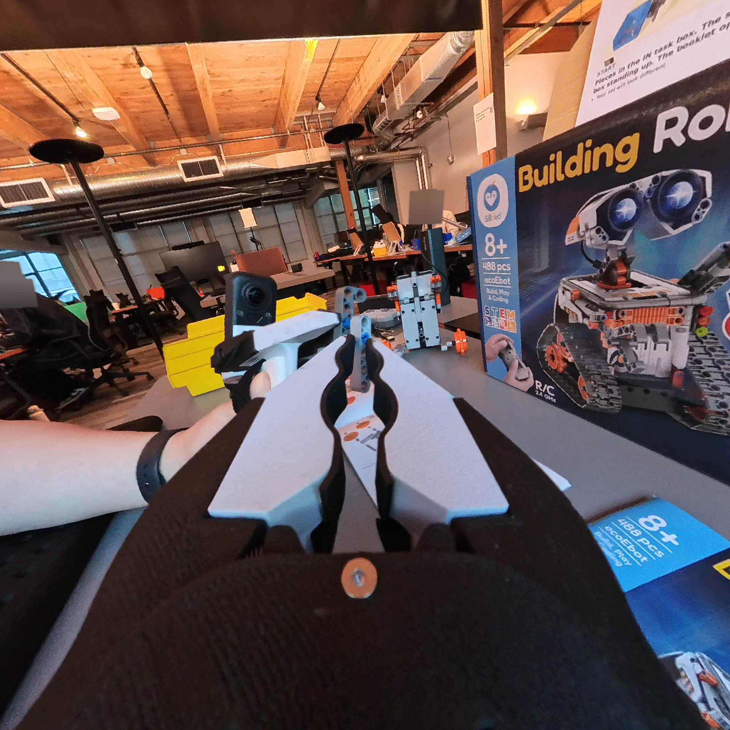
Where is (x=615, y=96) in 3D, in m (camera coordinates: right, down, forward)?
(0.234, -0.250, 0.285)

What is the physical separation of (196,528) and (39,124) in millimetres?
6726

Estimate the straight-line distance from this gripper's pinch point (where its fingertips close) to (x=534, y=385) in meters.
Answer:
0.238

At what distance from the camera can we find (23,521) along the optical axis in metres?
0.244

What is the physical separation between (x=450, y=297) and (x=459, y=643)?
0.835m

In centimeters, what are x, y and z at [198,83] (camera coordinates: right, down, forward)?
(-204.9, -346.0, 376.4)

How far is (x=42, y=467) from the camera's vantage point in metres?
0.249

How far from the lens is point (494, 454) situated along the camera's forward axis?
0.251 ft

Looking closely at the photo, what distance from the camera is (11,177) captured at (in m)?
4.646

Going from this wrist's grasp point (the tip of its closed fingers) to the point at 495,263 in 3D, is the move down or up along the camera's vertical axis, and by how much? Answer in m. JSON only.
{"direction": "up", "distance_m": 0.089}

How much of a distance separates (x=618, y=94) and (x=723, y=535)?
1.198 feet

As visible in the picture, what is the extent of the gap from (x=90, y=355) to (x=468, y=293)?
3702 millimetres

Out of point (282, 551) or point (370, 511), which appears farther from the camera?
point (370, 511)

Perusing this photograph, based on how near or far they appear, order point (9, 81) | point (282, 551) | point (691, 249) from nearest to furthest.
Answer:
point (282, 551), point (691, 249), point (9, 81)

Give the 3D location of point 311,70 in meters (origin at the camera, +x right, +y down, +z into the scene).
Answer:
(-0.791, -4.385, 4.566)

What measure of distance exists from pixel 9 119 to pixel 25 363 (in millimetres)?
3482

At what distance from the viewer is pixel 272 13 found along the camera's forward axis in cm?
230.6

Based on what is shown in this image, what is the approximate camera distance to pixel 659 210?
0.174 metres

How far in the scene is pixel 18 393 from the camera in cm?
208.2

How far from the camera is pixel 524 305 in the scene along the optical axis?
0.290m

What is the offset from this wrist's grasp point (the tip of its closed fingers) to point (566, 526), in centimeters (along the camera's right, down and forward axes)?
(4.2, 4.5, -9.2)

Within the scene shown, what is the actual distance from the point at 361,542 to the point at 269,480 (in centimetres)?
16.6

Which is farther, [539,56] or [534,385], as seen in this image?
[539,56]

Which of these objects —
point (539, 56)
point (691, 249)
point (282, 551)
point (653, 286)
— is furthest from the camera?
point (539, 56)

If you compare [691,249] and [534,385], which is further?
[534,385]

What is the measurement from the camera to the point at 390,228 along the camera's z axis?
3.514 metres

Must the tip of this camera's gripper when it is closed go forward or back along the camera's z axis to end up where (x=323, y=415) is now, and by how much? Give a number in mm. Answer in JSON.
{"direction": "back", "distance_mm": 64}
